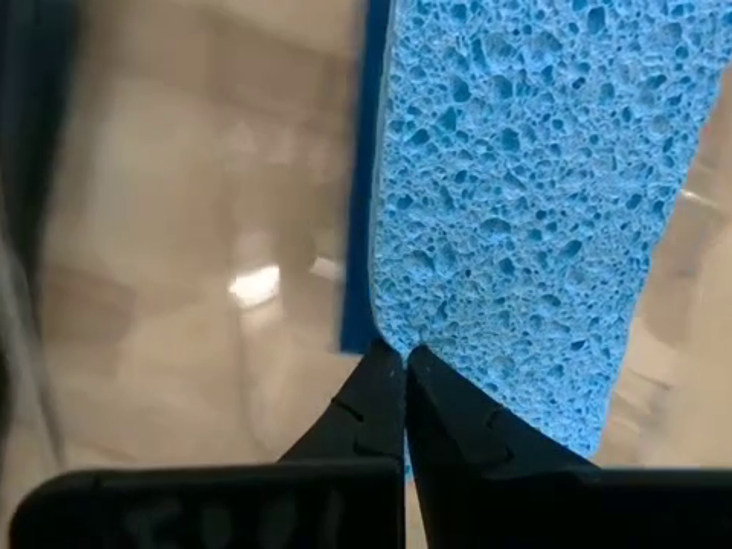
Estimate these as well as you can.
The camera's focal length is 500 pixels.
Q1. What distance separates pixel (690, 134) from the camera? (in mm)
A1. Estimated at 118 mm.

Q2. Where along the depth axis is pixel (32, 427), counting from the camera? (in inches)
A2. That's 7.5 in.

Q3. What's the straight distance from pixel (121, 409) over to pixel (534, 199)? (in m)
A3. It comes to 0.168 m.

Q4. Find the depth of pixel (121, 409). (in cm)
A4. Roughly 18.9 cm.

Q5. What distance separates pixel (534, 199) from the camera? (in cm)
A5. That's 11.7 cm.

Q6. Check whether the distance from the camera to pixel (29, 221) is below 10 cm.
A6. No

